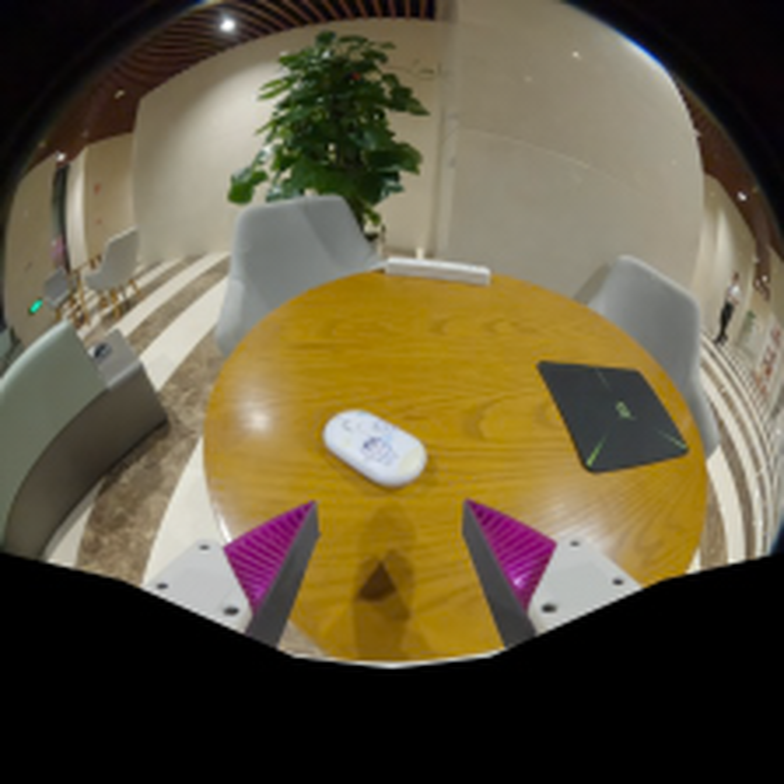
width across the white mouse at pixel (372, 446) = 5 cm
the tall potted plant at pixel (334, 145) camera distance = 120 cm
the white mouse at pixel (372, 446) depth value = 28 cm
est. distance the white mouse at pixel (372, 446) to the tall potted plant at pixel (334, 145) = 165 cm
